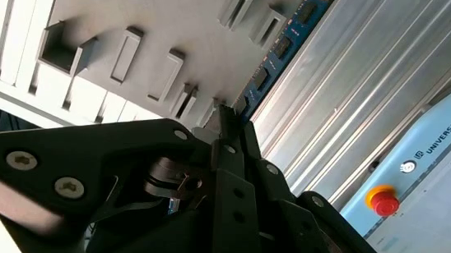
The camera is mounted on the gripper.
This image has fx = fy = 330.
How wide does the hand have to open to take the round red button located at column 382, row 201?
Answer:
~2.6 centimetres
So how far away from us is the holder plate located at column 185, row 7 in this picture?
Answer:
~31.5 centimetres
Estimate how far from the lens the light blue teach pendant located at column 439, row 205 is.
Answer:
~41.1 centimetres
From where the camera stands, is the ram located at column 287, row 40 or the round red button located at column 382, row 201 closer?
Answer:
the ram
